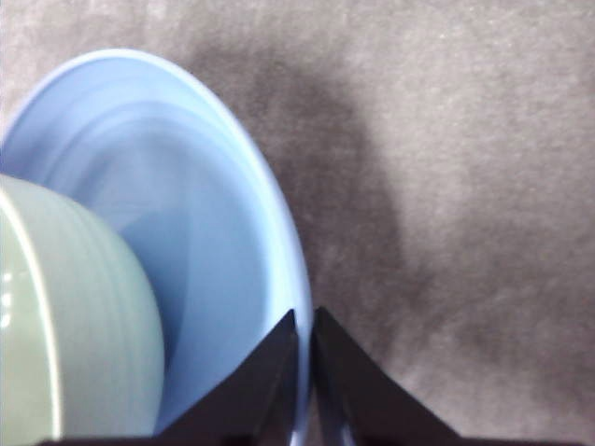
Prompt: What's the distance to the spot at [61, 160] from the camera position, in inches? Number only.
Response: 7

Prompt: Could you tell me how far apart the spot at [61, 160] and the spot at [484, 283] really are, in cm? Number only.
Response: 17

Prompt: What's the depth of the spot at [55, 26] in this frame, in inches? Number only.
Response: 11

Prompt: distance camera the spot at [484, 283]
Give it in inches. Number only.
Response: 5

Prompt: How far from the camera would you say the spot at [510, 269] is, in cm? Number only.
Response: 12

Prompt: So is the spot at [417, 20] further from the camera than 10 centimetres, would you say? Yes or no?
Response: Yes

